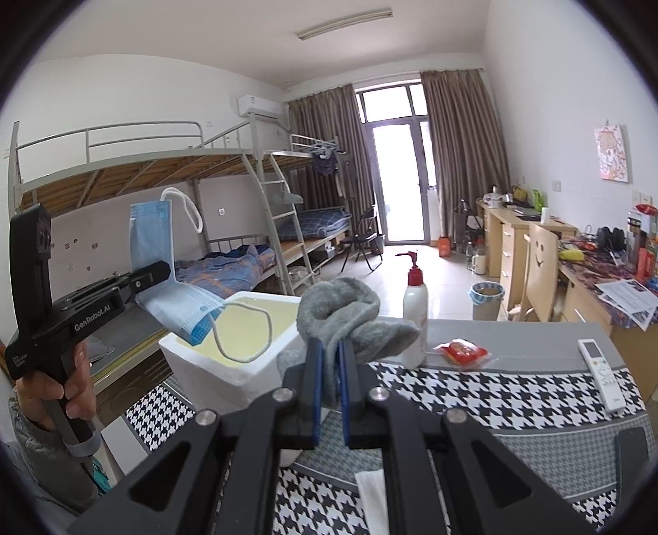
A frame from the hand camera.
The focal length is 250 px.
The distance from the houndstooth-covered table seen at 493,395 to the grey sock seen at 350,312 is 0.33 metres.
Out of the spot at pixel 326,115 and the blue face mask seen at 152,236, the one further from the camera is the spot at pixel 326,115.
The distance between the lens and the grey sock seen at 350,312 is 0.14 metres.
